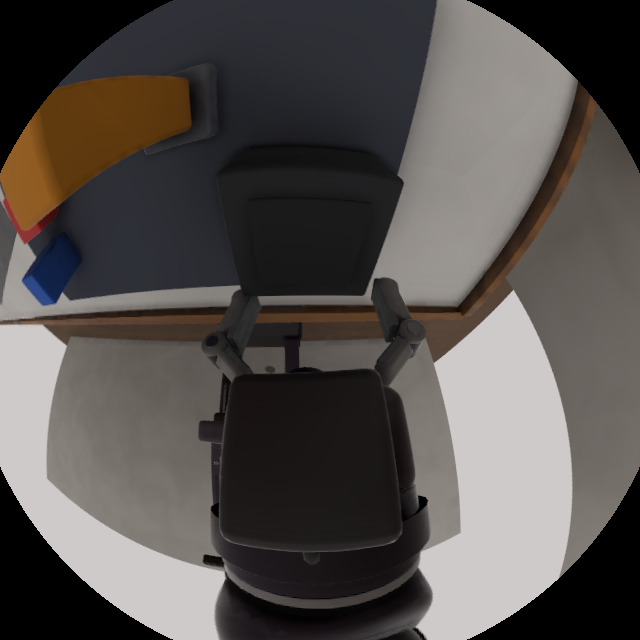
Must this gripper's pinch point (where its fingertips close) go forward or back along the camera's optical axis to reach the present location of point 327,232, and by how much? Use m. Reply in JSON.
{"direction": "back", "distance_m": 0.043}

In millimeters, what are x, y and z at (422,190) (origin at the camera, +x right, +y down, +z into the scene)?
(83, -105, 136)

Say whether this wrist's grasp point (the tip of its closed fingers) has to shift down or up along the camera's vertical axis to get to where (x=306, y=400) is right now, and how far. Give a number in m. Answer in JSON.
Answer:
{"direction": "down", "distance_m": 0.031}

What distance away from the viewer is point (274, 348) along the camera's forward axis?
5.840ft

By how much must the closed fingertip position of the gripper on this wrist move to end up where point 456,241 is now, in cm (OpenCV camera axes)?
(14.7, -6.6, 6.1)

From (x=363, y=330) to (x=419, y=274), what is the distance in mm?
1585

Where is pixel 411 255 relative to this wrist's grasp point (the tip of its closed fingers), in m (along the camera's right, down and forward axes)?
(0.098, -0.050, 0.078)

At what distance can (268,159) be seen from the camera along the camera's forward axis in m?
0.060

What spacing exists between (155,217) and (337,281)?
0.400 feet

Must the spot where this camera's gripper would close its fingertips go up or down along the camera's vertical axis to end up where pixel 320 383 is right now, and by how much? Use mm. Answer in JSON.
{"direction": "down", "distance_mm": 28}

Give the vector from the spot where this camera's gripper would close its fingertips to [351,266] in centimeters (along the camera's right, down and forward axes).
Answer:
(1.9, -0.7, -2.7)

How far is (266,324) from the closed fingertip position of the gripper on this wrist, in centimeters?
101.7

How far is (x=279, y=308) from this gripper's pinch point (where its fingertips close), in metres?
0.137

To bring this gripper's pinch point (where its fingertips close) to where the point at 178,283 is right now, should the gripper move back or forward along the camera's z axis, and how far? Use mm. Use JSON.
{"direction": "forward", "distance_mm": 27}

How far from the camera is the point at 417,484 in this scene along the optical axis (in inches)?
47.14

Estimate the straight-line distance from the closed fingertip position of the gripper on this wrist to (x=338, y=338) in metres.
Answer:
1.759

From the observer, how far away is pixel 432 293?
0.252 metres

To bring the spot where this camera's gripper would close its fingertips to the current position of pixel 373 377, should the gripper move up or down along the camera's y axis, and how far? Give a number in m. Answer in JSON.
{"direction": "down", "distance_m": 0.027}

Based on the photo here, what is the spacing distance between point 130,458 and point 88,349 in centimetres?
150.3

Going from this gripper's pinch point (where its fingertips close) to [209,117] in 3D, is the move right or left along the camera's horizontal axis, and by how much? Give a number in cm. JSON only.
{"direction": "left", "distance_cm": 3.2}
